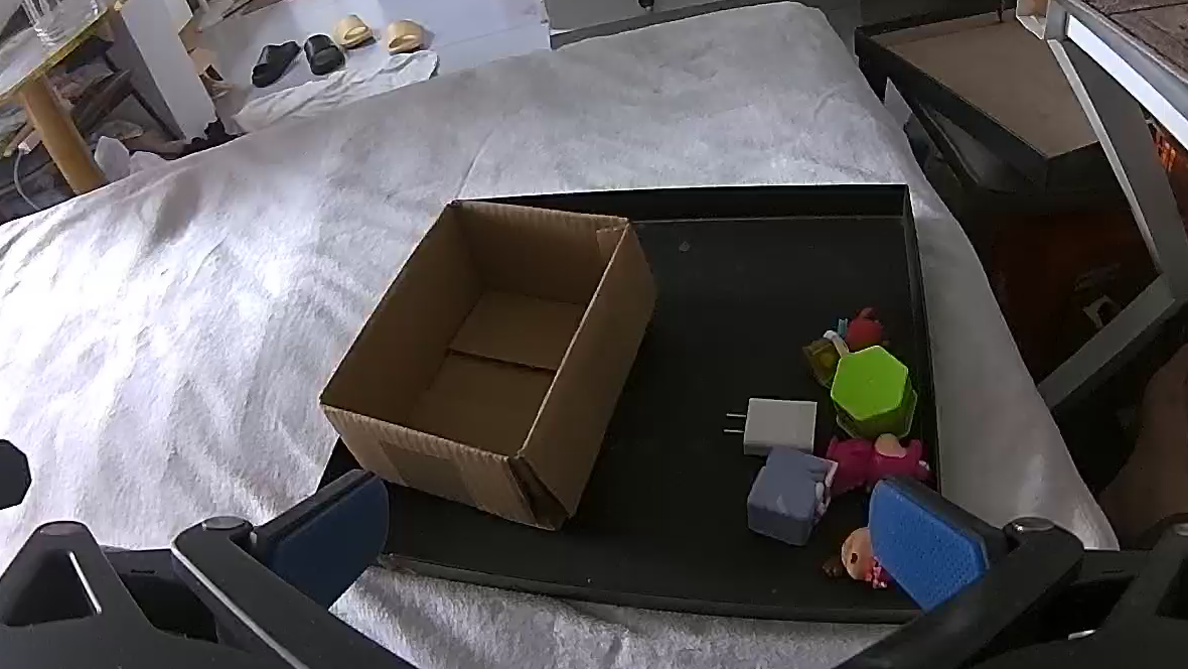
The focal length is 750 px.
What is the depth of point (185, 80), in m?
1.824
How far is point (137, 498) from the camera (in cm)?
51.6
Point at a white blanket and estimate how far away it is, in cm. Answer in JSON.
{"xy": [200, 277], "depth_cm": 72.8}
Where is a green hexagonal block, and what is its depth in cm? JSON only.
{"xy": [871, 389], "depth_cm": 42.4}
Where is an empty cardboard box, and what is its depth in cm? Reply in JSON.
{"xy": [496, 369], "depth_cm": 53.7}
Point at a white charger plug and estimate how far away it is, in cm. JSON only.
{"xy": [779, 426], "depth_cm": 45.3}
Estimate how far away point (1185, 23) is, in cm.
34.5
